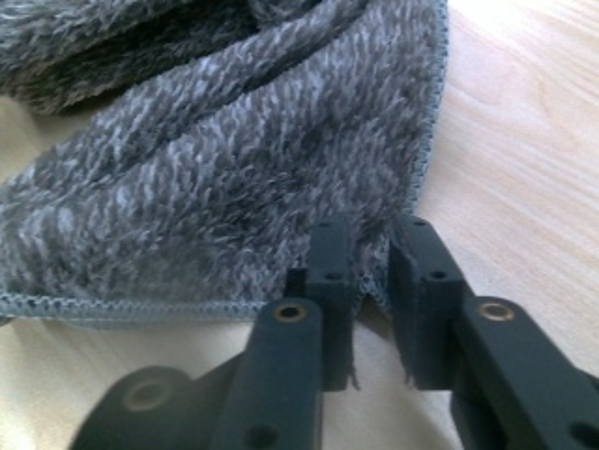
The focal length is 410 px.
Find which of the point at (487,47) and the point at (90,404) lies farther from the camera.

point at (487,47)

the point at (350,302) or the point at (422,89) nearer to camera

point at (350,302)

Please give distance of the point at (319,60) from the point at (422,89). Give it in m. Roughly is fine. Number only.

0.03

What's the range from the camera to the point at (100,158)? Give it in m. Roughly is fine. Number only.

0.10

Report the depth value at the point at (319,60). Give it in m. Roughly is fine. Number only.

0.11

i need the depth for the point at (176,218)
Give it in m. Roughly is fine. Number only.

0.09

